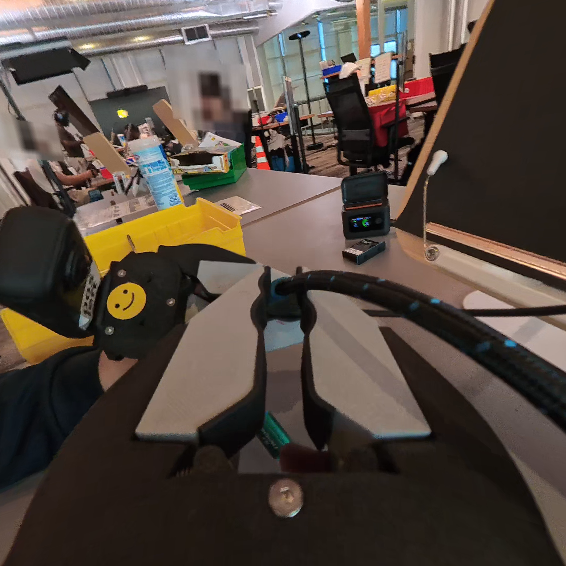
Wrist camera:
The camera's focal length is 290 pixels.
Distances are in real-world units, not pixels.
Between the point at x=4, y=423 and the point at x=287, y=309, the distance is 25.6 centimetres.
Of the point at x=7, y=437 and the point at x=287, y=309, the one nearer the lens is the point at x=287, y=309.
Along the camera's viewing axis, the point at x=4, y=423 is 23.6 centimetres out.
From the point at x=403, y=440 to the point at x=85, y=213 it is 153.2 centimetres.
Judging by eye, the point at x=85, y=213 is 127.7 centimetres from the camera.
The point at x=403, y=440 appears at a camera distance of 6.1 centimetres.
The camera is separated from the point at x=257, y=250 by 54.9 centimetres.
